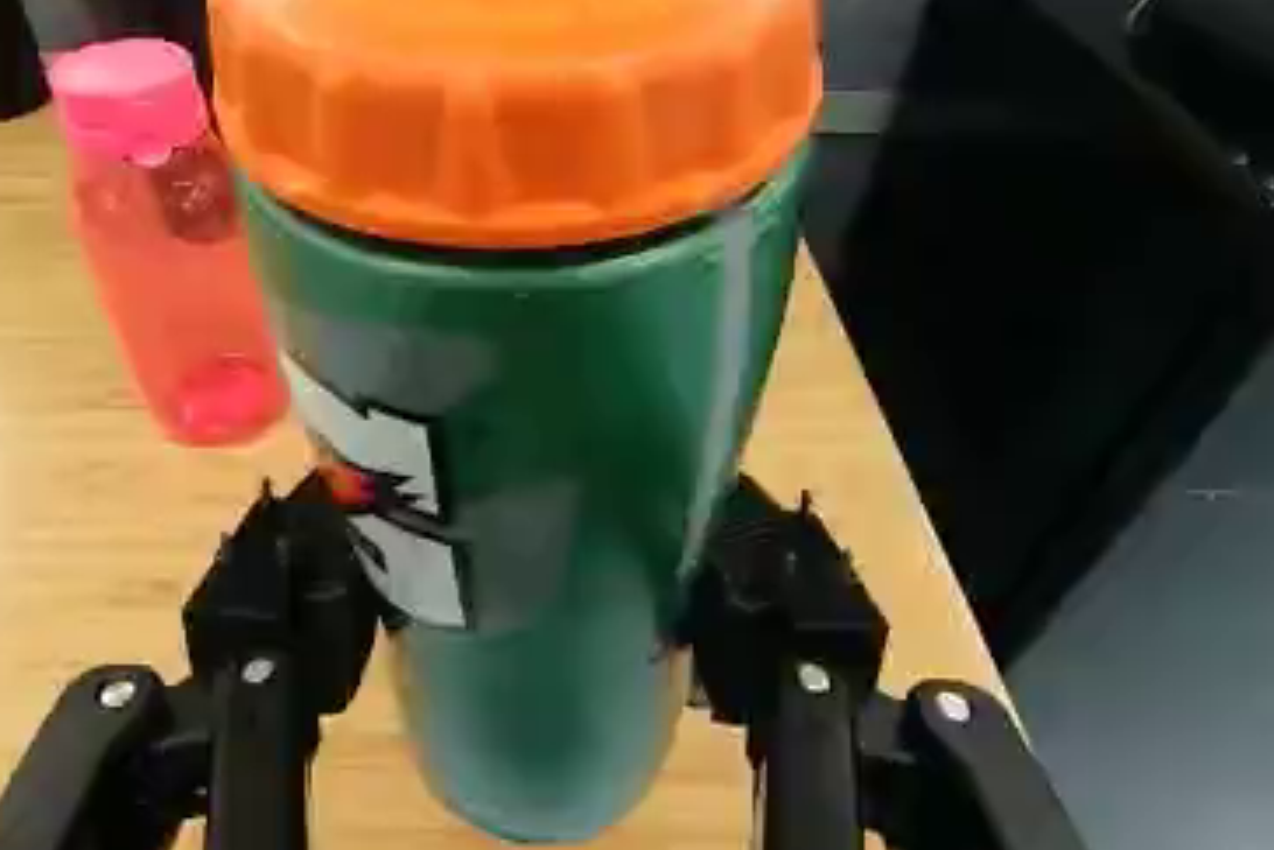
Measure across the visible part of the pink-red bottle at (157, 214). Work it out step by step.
True size ≈ 18.1 cm
Opposite edges: (114, 43), (216, 443)
Apparent size = √((216 − 114)² + (443 − 43)²) = 413 px
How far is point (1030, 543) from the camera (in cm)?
55.4
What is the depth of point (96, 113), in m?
0.290
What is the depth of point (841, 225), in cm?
88.5
